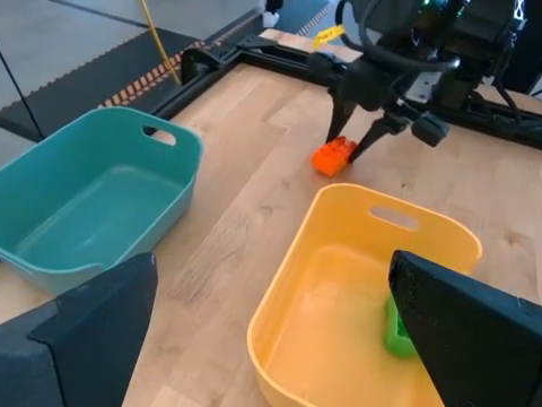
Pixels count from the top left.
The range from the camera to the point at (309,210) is thirty-two centimetres.
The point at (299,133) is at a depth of fifty-four centimetres.
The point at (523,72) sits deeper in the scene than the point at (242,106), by twenty centimetres.
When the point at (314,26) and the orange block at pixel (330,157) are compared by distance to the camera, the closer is the orange block at pixel (330,157).
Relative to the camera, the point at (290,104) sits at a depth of fifty-nine centimetres.
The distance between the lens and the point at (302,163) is forty-nine centimetres.
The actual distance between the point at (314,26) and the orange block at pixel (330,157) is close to three hundred thirteen centimetres.
